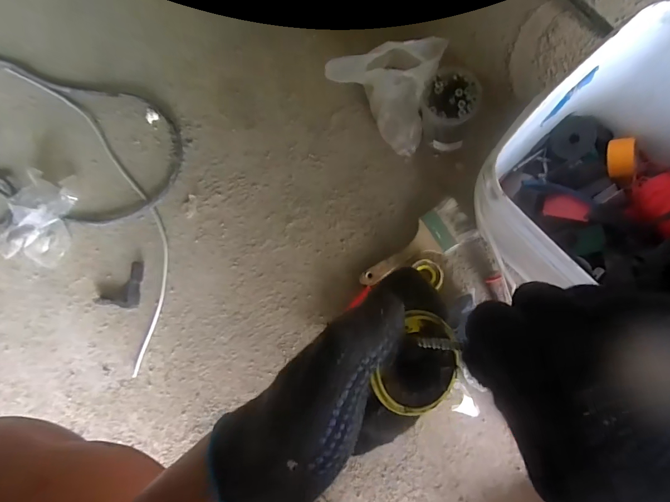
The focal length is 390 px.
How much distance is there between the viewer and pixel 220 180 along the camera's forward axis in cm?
70.8

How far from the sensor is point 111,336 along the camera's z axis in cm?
72.5

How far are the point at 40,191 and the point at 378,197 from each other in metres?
0.580

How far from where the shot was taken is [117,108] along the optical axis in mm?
741

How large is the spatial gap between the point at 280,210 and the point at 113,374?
0.405m

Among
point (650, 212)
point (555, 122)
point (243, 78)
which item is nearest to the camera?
point (650, 212)

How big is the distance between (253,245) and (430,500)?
49.6cm

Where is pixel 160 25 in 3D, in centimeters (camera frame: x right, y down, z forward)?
(-32.5, -42.6, 77.3)

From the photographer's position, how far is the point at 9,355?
756 mm

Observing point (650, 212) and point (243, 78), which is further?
point (243, 78)

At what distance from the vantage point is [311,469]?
0.567 ft

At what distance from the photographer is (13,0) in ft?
2.609

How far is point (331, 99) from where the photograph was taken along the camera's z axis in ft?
2.186

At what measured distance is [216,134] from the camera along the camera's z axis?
0.712m

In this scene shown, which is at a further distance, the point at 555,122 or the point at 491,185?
the point at 555,122

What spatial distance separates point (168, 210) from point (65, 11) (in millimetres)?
437

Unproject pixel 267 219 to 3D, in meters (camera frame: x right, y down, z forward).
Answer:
(-0.111, -0.054, 0.680)

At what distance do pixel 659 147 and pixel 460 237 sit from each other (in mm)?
287

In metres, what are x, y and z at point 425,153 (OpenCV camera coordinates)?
(0.152, -0.162, 0.632)

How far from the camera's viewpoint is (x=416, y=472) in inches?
23.38

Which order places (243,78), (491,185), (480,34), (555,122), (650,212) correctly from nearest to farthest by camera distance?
(491,185)
(650,212)
(555,122)
(480,34)
(243,78)

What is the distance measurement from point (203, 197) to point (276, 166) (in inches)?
5.57

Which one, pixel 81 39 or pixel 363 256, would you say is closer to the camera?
pixel 363 256
